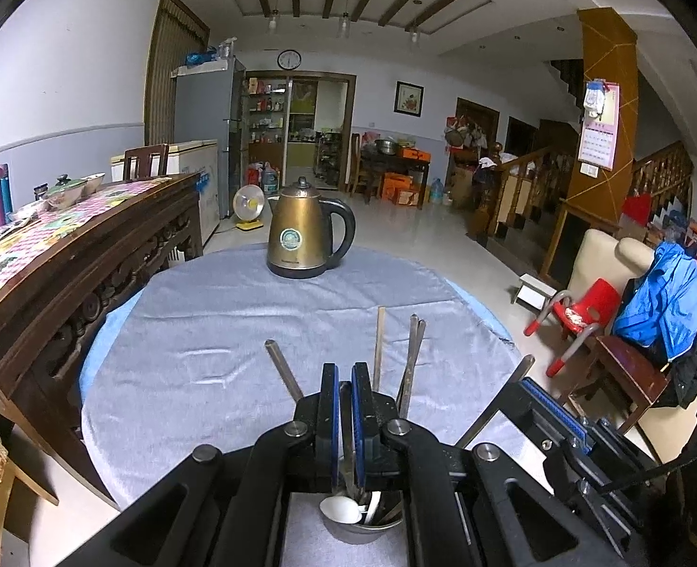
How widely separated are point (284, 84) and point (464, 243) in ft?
12.07

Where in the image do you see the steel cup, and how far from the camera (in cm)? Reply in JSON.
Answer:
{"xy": [364, 533], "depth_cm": 17.7}

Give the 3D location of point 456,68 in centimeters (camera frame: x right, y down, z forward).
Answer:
(189.2, -375.1, 379.4)

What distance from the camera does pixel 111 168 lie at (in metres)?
1.39

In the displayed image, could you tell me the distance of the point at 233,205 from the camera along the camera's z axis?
2551 millimetres

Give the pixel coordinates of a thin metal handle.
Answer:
[348,450]

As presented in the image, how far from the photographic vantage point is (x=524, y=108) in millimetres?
4178

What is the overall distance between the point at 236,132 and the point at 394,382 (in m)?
3.28

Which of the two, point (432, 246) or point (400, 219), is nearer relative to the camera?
point (432, 246)

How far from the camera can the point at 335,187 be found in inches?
188.52

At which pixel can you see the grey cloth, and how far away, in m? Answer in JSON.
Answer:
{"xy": [227, 332], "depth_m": 0.493}

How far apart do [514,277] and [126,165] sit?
3132 mm

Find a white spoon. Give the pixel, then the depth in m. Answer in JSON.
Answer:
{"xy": [340, 509], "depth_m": 0.169}

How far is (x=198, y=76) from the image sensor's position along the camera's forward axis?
2.08 m

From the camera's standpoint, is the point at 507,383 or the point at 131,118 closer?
the point at 507,383

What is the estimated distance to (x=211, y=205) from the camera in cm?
237.6

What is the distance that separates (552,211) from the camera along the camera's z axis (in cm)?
287.5

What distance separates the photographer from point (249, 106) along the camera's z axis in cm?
382.3

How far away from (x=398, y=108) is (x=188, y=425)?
5037mm

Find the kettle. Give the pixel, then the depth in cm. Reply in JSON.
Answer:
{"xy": [305, 237], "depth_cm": 66.1}

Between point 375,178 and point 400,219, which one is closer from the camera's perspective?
point 400,219

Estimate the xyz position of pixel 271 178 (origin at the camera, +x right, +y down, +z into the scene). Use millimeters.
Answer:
(-1154, -1590, 4099)
